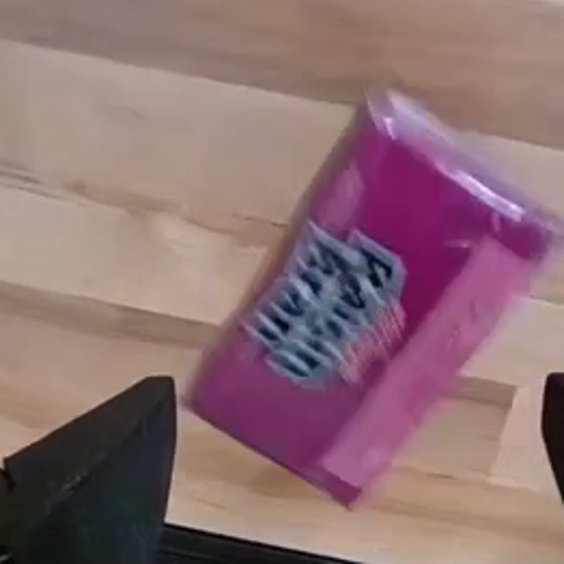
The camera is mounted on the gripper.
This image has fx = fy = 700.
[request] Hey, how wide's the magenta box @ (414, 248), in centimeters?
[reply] 4.0 cm
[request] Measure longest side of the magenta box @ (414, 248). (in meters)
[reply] 0.070 m
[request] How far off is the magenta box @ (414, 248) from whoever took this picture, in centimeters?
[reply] 12.5 cm
